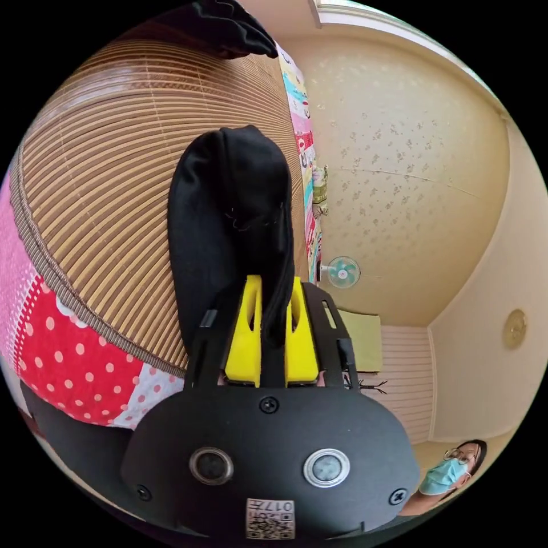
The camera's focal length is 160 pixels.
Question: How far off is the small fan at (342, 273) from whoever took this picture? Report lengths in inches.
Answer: 74.1 inches

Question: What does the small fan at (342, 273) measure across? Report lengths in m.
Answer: 0.408 metres

